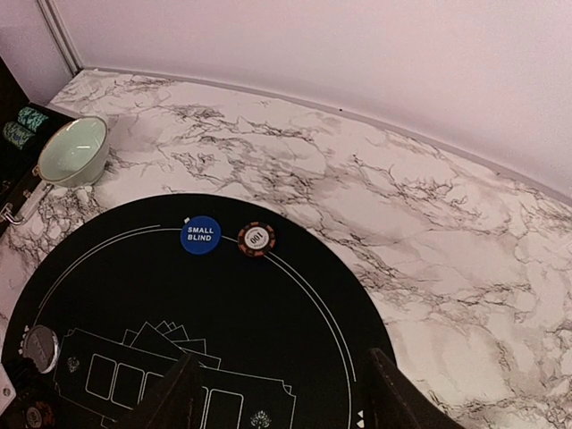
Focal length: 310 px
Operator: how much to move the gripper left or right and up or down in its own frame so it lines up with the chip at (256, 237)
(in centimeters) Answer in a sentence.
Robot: Move 2.3cm left and 8.2cm down.
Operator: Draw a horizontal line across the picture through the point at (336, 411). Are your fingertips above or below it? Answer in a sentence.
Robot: In the picture, the fingertips are above the point at (336, 411).
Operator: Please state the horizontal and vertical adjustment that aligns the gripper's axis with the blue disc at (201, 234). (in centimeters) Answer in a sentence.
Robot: Go 8.9cm left and 8.8cm down.
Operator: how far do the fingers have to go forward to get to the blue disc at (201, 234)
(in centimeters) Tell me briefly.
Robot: Approximately 24.1cm.
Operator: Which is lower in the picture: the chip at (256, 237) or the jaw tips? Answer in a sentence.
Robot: The jaw tips are lower in the picture.
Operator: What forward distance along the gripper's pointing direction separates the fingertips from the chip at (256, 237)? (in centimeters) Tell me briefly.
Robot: Roughly 22.6cm.
